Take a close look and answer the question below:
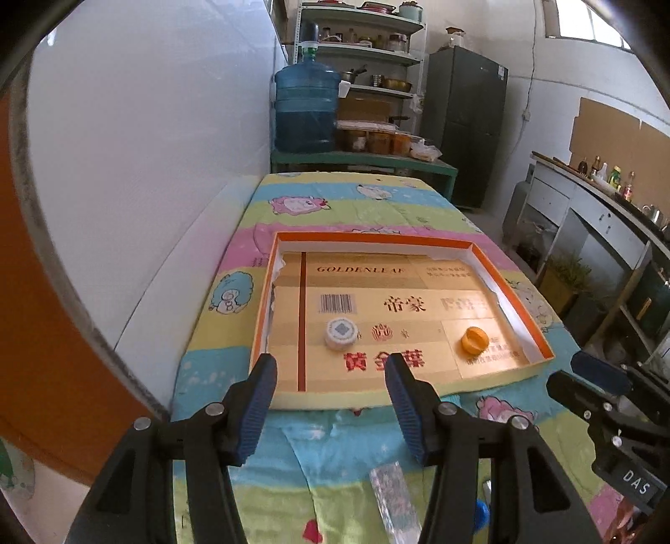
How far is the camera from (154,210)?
0.560ft

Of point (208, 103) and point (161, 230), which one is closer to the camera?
point (161, 230)

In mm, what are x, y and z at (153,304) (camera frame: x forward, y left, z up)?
(176, 147, -10)

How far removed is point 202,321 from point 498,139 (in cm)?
246.2

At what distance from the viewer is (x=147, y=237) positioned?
16.4 centimetres

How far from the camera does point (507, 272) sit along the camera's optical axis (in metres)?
0.36

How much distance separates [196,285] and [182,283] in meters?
0.03

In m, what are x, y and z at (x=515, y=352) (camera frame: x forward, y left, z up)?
(0.234, -0.211, -0.069)

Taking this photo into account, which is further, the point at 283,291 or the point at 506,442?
the point at 283,291

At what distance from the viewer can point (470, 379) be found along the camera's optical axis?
0.580 feet

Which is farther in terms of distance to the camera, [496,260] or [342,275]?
[496,260]

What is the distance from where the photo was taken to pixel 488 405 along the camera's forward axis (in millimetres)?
188

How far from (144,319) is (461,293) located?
1.118 feet

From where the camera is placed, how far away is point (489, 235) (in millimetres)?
1702

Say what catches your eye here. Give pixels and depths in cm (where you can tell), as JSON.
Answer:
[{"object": "white round cap", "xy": [340, 333], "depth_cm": 22.8}, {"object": "orange cap", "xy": [473, 341], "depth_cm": 23.9}, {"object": "white wall panel", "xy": [146, 167], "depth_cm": 14.7}, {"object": "counter", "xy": [607, 209]}, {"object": "blue water jug", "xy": [306, 109]}, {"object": "colourful cartoon-sheep cloth", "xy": [356, 201], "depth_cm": 52.5}]

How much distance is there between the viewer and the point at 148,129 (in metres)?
0.14

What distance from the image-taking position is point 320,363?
0.22 meters

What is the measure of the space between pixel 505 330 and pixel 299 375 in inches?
9.60
